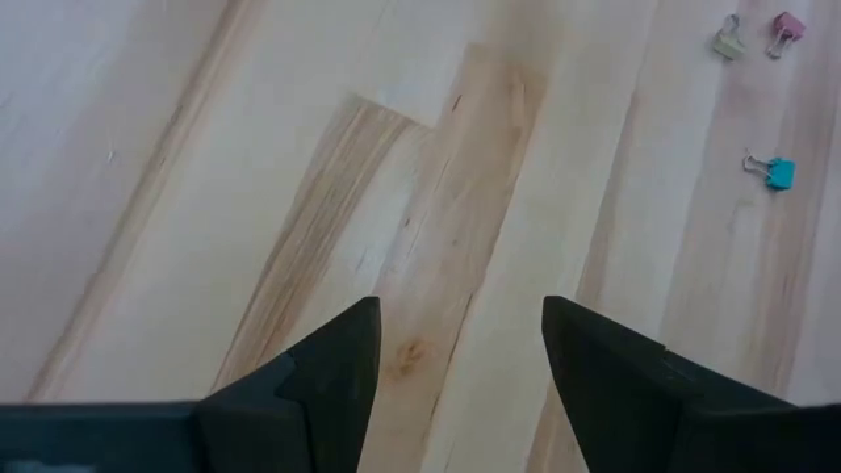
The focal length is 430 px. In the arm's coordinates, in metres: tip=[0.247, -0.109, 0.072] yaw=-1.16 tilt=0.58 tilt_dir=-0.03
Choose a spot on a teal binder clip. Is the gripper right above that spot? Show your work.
Teal binder clip: at (778, 170)
Spot straight below the gripper: (403, 314)
Error right in the image ≈ 0.199 m
Error up in the image ≈ 0.074 m
Image right, in the arm's axes = (cos(yaw), sin(yaw)) = (cos(-1.16), sin(-1.16)) = (0.399, -0.917)
Image up, in the arm's axes = (-sin(yaw), cos(yaw)) = (0.917, 0.399)
Move = error right × image right + error up × image up = 0.199 × (0.399, -0.917) + 0.074 × (0.917, 0.399) = (0.147, -0.153) m
Target = tip + move = (0.247, -0.109) + (0.147, -0.153) = (0.394, -0.262) m
Length of the move = √(0.147² + (-0.153)²) = 0.212 m
Lined up (within 0.02 m)? 0.212 ≥ 0.02, so no
